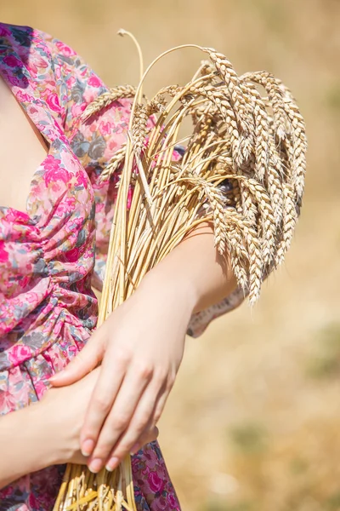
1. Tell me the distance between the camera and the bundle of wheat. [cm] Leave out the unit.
77.2
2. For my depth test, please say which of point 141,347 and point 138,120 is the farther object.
point 138,120
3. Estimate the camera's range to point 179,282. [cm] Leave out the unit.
70.5
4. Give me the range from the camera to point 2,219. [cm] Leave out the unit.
69.6
